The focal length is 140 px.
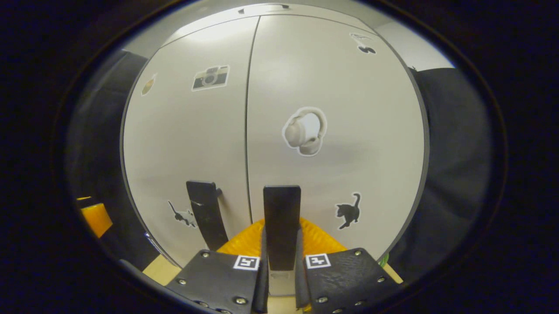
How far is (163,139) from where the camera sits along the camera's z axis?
0.141 m

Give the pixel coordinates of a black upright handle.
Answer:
(281,218)
